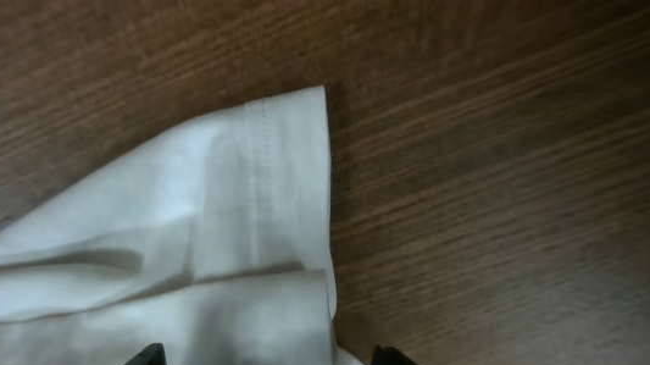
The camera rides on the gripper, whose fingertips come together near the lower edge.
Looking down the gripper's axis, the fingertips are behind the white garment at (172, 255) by 0.039 meters.
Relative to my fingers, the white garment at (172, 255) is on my left.
